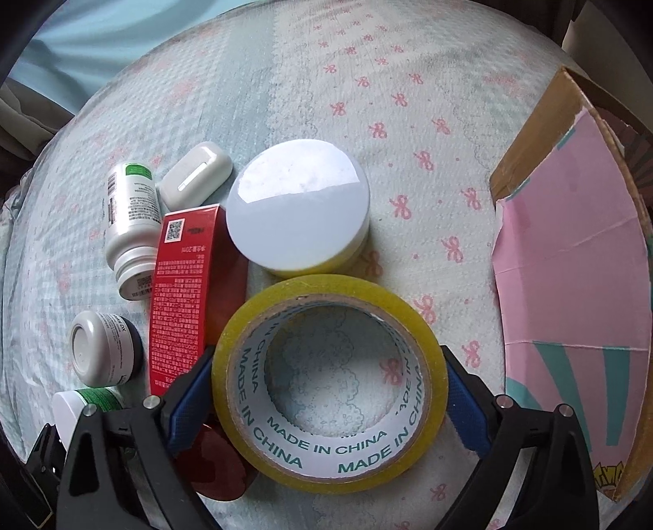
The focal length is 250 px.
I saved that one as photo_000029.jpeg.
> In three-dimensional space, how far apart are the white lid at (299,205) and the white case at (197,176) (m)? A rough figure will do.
0.09
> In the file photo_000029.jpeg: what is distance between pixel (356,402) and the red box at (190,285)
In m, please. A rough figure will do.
0.11
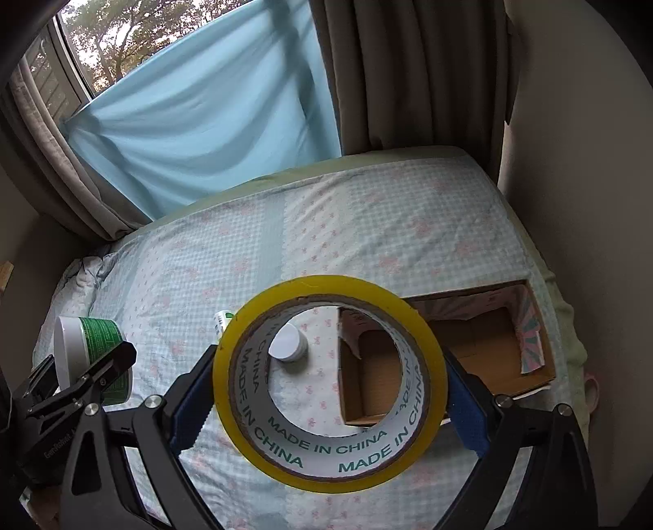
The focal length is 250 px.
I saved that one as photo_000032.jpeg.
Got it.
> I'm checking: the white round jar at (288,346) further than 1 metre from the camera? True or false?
false
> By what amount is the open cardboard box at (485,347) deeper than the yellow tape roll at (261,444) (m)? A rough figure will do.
0.28
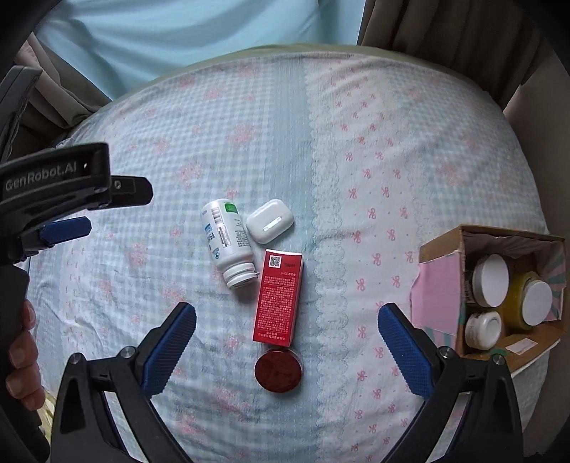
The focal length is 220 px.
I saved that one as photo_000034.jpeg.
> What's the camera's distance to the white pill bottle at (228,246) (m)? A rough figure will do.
0.24
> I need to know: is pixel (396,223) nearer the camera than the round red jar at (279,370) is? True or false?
false
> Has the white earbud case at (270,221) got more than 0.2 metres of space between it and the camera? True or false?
true
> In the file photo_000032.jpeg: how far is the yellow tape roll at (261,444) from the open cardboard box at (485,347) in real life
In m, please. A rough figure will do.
0.41
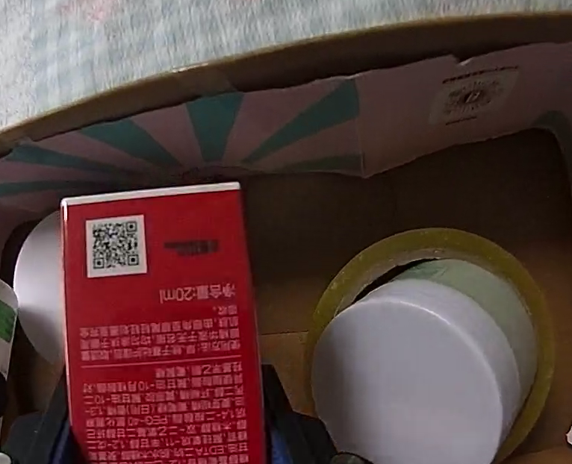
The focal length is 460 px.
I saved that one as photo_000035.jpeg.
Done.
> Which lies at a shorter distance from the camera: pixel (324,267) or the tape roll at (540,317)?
tape roll at (540,317)
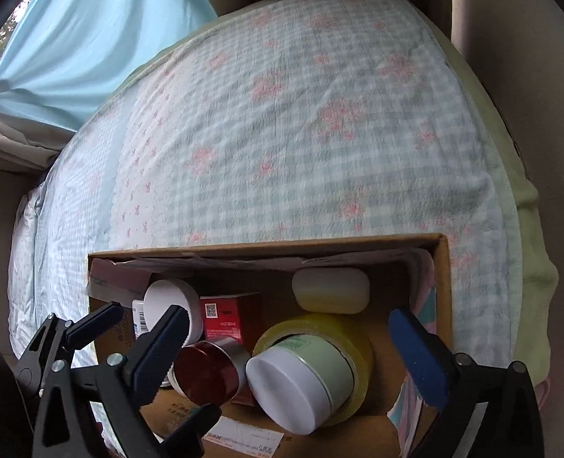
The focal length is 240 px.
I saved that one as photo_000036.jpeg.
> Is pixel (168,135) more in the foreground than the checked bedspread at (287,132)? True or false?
false
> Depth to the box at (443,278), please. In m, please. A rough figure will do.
0.08
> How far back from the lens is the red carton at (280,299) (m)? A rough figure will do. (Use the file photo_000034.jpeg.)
0.23
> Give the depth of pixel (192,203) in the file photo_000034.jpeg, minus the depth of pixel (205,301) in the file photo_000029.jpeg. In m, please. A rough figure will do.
0.20
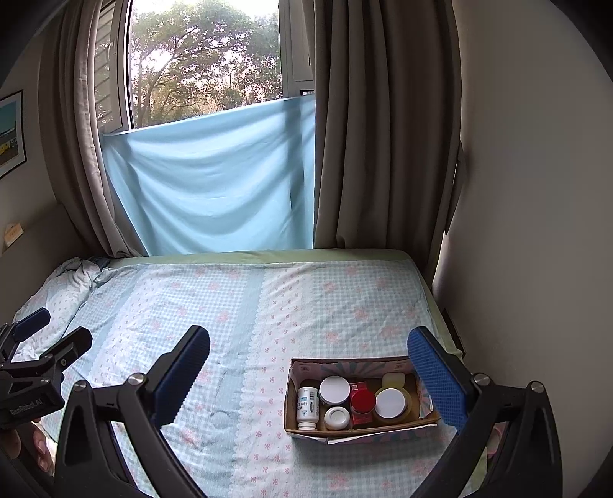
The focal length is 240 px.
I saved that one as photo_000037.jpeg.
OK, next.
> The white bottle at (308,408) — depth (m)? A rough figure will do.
0.44
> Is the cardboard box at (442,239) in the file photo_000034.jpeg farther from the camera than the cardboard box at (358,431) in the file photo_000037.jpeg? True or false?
false
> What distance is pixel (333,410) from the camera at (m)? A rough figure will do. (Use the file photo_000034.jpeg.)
0.22
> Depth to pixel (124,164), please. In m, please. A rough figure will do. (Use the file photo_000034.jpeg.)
0.35
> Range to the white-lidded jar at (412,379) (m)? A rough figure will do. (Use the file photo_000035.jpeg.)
0.12
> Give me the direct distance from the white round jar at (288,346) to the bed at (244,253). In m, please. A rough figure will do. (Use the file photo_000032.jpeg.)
0.30
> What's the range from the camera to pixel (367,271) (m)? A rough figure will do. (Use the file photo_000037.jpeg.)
0.85
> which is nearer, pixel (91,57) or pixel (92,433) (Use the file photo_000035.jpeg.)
pixel (92,433)
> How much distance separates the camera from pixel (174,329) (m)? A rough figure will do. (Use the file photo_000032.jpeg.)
0.55
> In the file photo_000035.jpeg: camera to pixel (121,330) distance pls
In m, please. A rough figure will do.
0.09
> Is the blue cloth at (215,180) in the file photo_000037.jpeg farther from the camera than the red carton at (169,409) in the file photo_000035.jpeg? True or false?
true
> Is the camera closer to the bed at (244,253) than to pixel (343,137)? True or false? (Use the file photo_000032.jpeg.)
true
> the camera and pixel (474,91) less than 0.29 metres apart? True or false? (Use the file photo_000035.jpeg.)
true
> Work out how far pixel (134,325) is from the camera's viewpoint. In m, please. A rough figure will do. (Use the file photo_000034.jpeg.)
0.27
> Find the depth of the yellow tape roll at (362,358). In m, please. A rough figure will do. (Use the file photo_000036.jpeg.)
0.13
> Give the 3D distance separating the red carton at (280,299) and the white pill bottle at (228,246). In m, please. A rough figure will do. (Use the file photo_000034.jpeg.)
0.08
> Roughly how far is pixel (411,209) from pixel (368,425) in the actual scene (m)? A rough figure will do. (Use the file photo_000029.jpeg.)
0.13
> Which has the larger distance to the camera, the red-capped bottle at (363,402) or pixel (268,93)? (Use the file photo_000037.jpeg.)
pixel (268,93)
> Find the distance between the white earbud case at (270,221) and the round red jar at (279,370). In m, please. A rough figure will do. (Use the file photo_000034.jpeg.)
0.18
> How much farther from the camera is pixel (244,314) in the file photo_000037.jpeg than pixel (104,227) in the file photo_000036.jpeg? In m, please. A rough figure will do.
0.37
